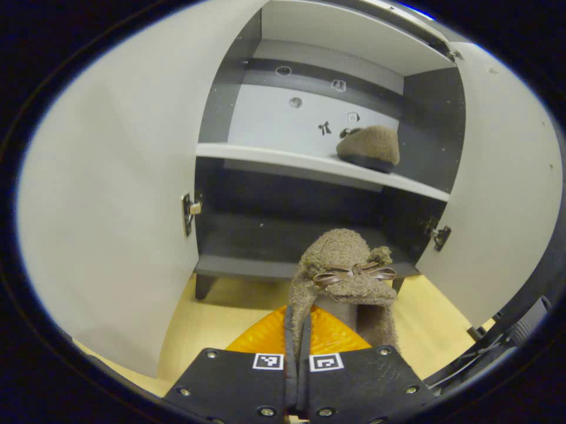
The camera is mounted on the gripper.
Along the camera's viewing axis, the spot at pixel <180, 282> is 23 cm out.
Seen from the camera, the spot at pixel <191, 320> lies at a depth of 28 cm.
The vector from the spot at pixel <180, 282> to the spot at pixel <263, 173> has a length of 36 cm.
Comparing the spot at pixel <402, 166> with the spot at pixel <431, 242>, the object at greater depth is the spot at pixel <402, 166>.
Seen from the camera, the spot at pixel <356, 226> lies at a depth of 55 cm.
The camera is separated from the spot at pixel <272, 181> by 50 cm.
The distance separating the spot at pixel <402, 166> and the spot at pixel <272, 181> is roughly 39 cm.
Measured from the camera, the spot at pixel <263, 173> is 49 cm away.
